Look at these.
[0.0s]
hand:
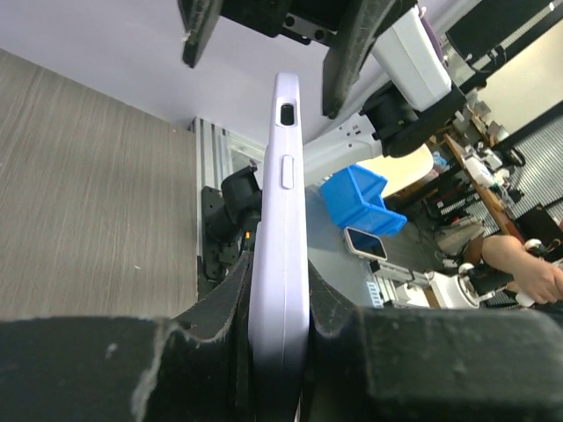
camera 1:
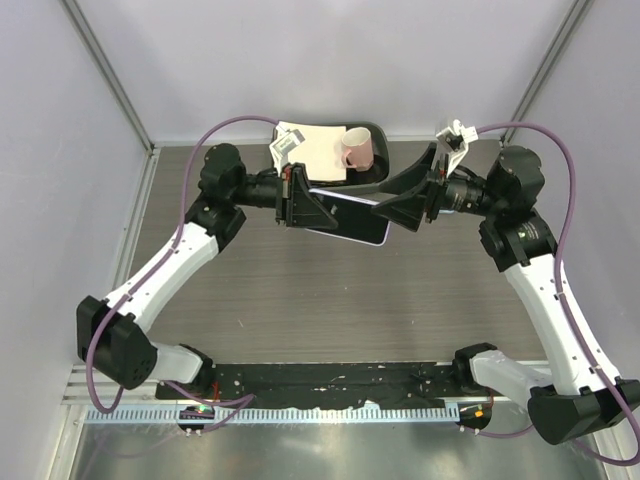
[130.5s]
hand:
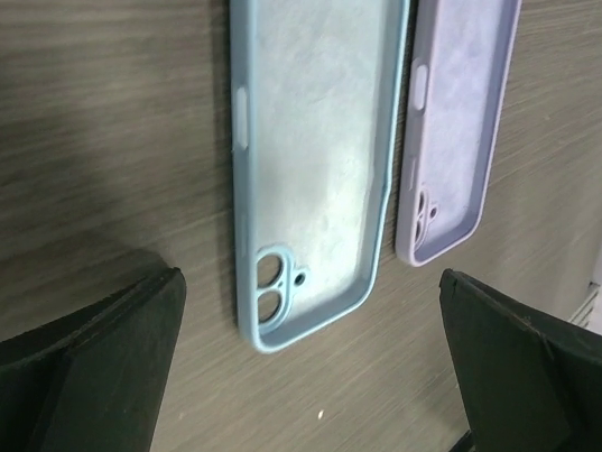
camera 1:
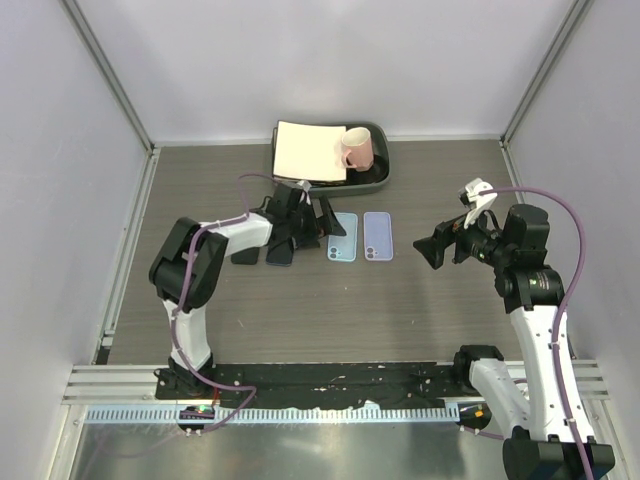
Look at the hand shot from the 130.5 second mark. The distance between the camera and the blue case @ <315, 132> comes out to 17.4 cm.
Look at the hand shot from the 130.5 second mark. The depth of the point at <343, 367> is 24.8 cm.
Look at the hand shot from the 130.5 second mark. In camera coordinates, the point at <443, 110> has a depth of 22.2 cm.
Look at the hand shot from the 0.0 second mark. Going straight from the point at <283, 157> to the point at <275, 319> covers 5.4 cm.
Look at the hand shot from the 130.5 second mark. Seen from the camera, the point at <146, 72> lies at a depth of 12.7 cm.
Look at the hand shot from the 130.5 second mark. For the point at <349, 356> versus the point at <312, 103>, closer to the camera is the point at <312, 103>.
